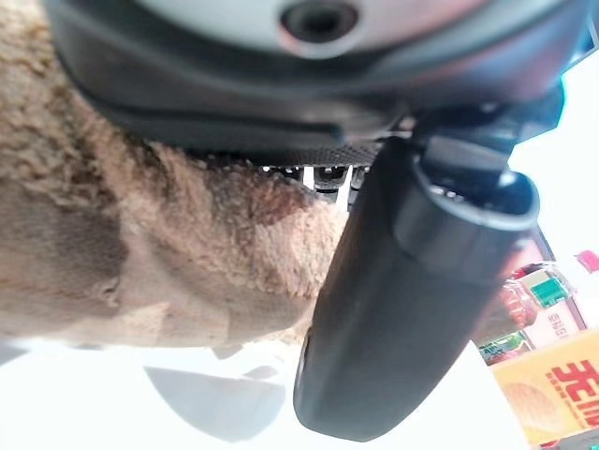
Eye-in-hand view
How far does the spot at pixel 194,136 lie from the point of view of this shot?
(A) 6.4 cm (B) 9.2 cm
(A) 6.4 cm
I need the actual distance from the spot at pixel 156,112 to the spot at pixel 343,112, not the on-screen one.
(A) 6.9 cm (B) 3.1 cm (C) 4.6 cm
(C) 4.6 cm
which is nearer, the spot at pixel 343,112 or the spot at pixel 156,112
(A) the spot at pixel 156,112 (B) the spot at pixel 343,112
(A) the spot at pixel 156,112
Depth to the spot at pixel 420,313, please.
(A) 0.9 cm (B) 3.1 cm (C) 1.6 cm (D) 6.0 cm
(D) 6.0 cm
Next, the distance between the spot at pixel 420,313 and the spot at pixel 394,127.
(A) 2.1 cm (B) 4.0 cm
(B) 4.0 cm
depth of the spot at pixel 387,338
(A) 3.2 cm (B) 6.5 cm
(B) 6.5 cm
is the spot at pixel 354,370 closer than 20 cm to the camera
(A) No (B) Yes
(B) Yes
